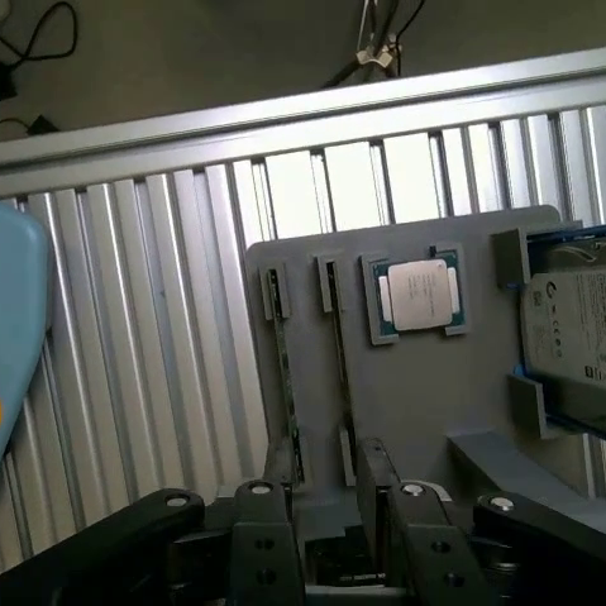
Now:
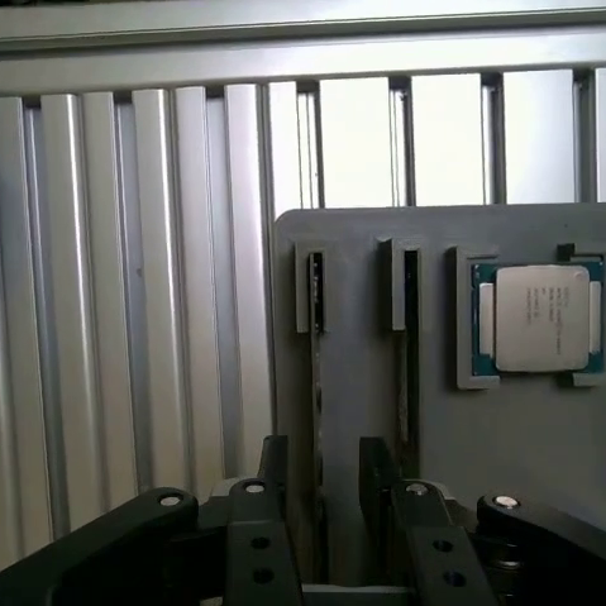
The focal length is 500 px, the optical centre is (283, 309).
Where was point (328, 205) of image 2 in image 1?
[279, 236]
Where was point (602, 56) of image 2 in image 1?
[444, 122]
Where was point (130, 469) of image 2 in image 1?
[170, 423]
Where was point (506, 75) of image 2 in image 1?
[385, 140]
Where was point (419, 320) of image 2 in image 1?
[341, 304]
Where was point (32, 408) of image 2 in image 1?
[101, 390]
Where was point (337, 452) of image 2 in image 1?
[302, 395]
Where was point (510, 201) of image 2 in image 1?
[396, 221]
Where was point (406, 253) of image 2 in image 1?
[327, 264]
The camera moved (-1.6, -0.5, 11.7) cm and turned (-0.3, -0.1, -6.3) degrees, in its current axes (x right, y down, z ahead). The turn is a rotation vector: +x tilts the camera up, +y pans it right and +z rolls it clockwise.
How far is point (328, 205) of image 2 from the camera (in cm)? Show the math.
Same point in image 1: (279, 236)
Lens distortion: small
Without the rotation = (279, 236) rotated by (0.3, 0.1, 6.3) degrees = (288, 233)
Parallax in x = 288 - 328 = -40 px
Pixels from centre = 288 - 283 = 5 px
Depth = (focal length * move right - pixels from centre * move ahead) / parallax = (500 * (-1.6) - 5 * 11.7) / (-40) = (-800 - 58.5) / (-40) = -858.5 / (-40) = 21.5 cm
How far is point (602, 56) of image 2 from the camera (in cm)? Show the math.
Same point in image 1: (444, 122)
Lens distortion: small
Without the rotation = (444, 122) rotated by (0.3, 0.1, 6.3) degrees = (465, 138)
Parallax in x = 465 - 602 = -137 px
Pixels from centre = 465 - 283 = 182 px
Depth = (focal length * move right - pixels from centre * move ahead) / parallax = (500 * (-1.6) - 182 * 11.7) / (-137) = (-800 - 2129.4) / (-137) = -2929.4 / (-137) = 21.4 cm
